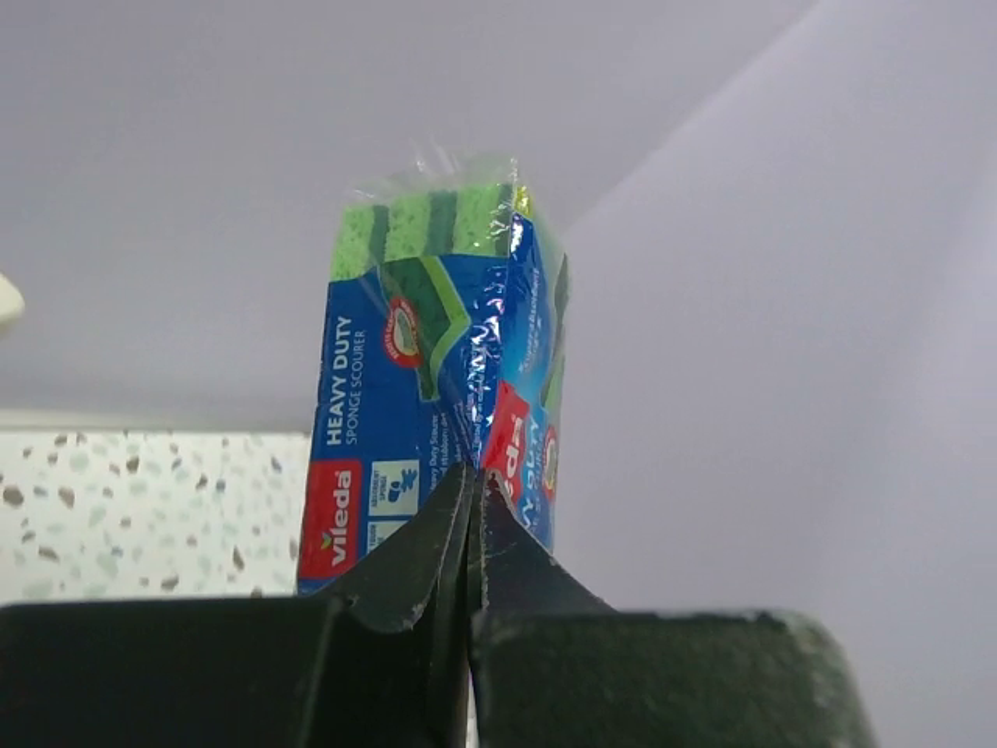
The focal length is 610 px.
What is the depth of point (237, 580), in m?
0.64
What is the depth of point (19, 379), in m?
0.56
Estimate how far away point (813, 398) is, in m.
0.64
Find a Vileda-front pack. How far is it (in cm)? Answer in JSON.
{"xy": [441, 374], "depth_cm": 15.1}
